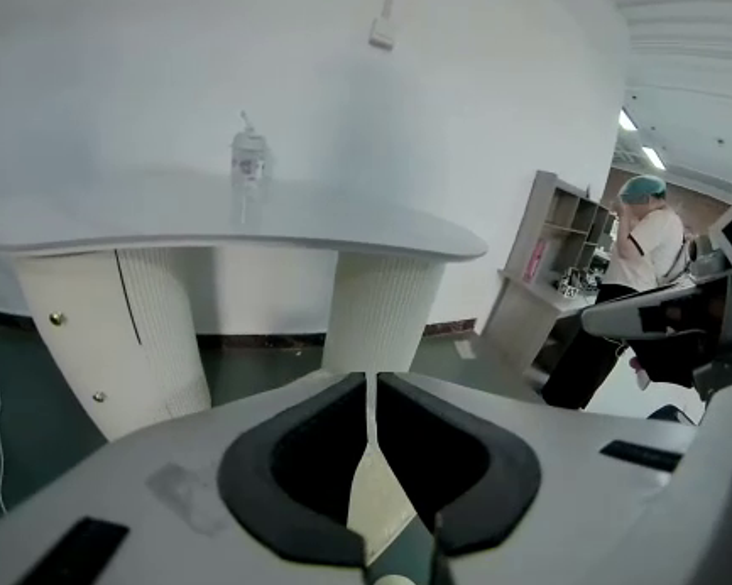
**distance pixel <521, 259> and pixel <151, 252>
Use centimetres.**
151

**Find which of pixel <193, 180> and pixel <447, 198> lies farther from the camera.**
pixel <447, 198>

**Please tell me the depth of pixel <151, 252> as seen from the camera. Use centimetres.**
39

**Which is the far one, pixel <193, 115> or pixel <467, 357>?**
pixel <467, 357>

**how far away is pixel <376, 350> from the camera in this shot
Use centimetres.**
66

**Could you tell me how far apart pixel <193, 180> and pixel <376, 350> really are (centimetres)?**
66

